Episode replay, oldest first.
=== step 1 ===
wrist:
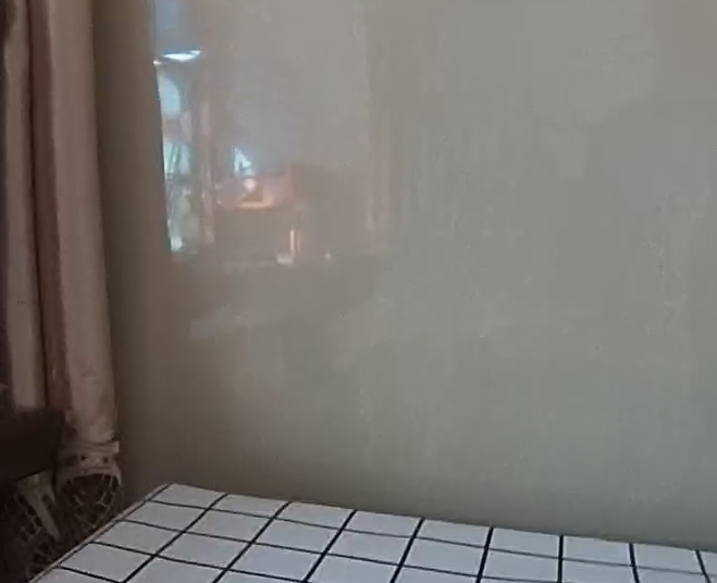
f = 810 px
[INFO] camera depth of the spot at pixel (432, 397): 22 inches.
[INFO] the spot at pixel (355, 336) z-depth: 23 inches.
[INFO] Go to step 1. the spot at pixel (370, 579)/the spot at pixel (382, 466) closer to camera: The spot at pixel (370, 579).
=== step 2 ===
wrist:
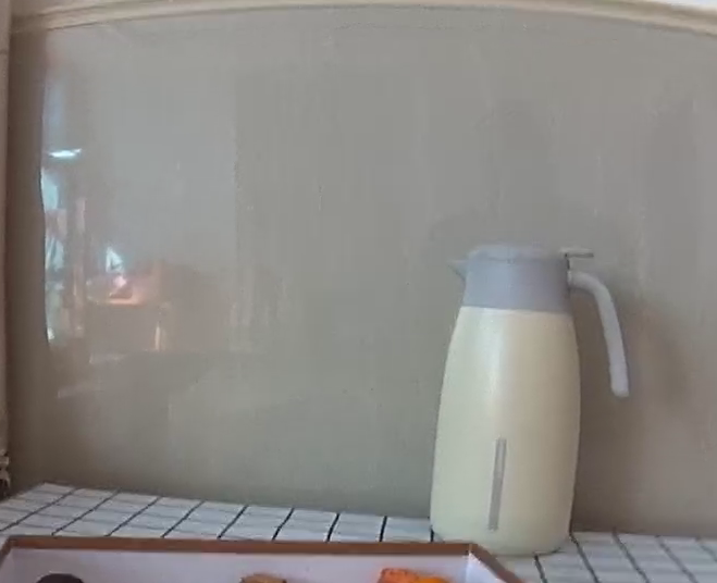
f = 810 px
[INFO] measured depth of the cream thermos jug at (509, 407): 27 inches.
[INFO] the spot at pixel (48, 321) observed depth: 35 inches.
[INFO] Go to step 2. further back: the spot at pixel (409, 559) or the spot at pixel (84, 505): The spot at pixel (84, 505).
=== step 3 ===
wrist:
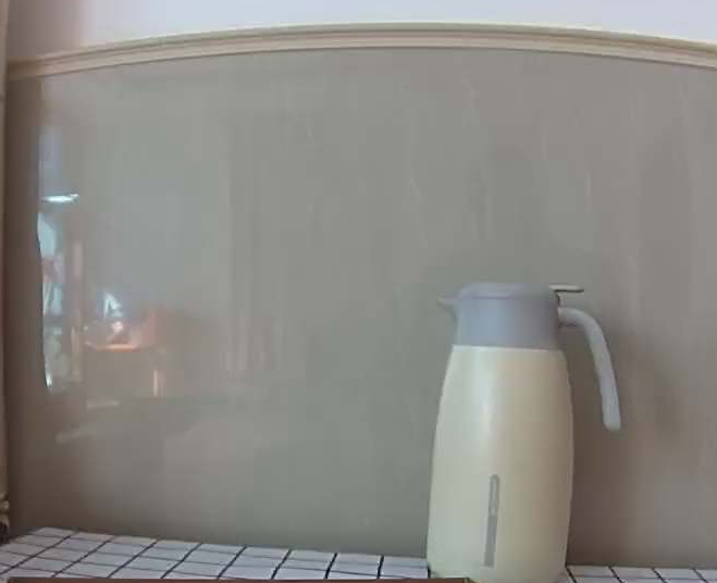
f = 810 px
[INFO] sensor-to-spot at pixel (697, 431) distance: 32 inches.
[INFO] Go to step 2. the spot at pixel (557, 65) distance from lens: 33 inches.
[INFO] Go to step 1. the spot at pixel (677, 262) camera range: 20 inches.
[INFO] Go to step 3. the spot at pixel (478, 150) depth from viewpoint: 34 inches.
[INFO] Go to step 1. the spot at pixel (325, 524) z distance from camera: 20 inches.
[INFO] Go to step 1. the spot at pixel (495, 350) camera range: 22 inches.
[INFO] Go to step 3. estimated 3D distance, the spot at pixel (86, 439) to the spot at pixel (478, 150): 21 inches.
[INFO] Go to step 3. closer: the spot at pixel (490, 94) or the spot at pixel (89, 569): The spot at pixel (89, 569).
